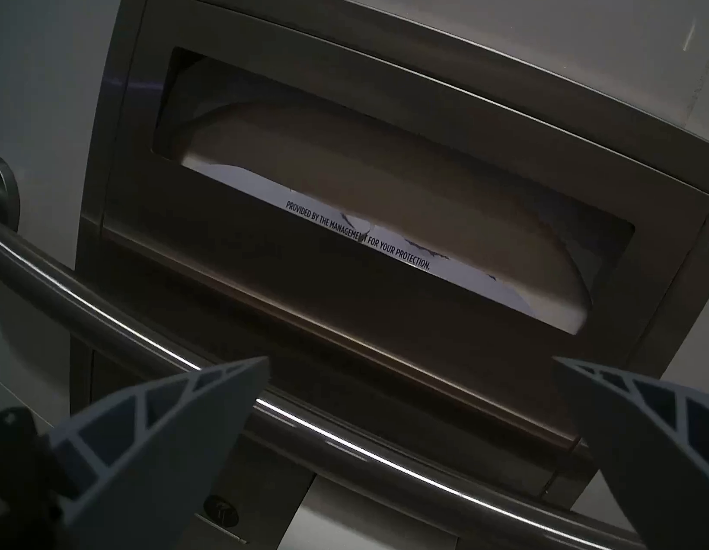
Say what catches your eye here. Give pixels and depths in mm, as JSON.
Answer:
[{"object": "toilet seat cover", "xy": [356, 229], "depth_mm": 287}, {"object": "dispenser", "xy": [571, 123], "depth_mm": 213}, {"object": "grab bar", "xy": [406, 476], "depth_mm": 238}]

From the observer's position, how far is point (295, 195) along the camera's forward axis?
301mm

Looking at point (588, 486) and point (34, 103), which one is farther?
point (34, 103)

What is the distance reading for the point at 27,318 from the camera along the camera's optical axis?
41.6cm

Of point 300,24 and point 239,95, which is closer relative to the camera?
point 300,24

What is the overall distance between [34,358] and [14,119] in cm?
24.1

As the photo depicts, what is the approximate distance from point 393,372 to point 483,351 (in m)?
0.070

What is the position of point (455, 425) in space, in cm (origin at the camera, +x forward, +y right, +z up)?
(30.7, 7.3, -11.3)

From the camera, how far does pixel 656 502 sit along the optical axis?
0.064 m

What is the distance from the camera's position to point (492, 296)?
263 mm

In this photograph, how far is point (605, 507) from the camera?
273mm

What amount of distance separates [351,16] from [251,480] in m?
0.364

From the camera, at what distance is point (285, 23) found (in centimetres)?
24.9

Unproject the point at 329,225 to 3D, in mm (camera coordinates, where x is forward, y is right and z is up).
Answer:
(289, -18, 33)

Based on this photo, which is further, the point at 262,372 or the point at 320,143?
the point at 320,143

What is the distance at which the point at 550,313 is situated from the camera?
0.263m

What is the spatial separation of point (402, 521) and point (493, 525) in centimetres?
10.1

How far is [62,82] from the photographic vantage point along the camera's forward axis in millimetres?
324
